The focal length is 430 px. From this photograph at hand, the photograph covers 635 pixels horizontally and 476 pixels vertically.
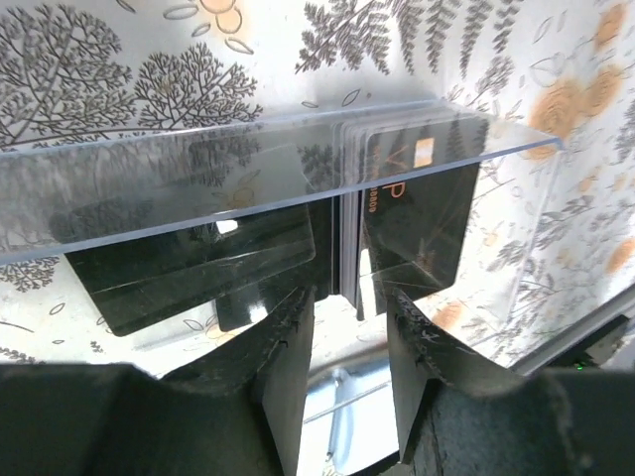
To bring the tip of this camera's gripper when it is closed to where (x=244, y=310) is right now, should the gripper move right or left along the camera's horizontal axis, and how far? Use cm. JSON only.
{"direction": "left", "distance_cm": 4.3}

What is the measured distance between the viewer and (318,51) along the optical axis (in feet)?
0.504

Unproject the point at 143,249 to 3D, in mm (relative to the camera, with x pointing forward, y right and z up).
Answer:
(158, -62, -4)

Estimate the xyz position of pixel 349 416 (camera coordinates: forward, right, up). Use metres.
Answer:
(0.264, 0.021, -0.112)

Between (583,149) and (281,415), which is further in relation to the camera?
(583,149)

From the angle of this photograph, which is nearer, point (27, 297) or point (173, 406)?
point (173, 406)

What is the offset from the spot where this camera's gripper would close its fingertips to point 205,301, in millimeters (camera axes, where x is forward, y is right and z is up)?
(34, -57, -6)

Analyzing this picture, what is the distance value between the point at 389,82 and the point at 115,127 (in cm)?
10.3

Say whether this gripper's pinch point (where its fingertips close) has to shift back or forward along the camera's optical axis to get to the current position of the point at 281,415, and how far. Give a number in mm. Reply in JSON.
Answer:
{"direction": "back", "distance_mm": 66}

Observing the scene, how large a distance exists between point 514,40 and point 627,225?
9.88 inches

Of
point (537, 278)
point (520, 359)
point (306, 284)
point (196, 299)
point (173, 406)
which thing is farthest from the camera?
point (520, 359)

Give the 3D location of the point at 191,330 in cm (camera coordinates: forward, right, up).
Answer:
(19.0, -5.4, -4.0)

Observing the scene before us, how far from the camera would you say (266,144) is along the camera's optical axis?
0.492 feet

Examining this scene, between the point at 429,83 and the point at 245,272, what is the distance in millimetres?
113

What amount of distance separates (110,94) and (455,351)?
12.1 cm

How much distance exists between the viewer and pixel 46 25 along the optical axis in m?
0.118

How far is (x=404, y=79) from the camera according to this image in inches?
6.90

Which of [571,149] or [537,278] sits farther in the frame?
[537,278]

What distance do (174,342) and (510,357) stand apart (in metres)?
0.298

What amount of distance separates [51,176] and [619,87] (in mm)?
299

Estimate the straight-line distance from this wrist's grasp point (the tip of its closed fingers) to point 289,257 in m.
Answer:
0.047

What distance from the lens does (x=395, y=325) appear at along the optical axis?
11.3 cm

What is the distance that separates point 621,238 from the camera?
0.356 meters

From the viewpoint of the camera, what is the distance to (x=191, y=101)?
0.470 feet

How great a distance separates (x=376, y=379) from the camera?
257 millimetres

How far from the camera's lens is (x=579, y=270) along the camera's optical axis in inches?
13.63

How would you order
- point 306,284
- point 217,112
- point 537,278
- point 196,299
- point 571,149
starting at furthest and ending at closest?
point 537,278, point 571,149, point 306,284, point 196,299, point 217,112
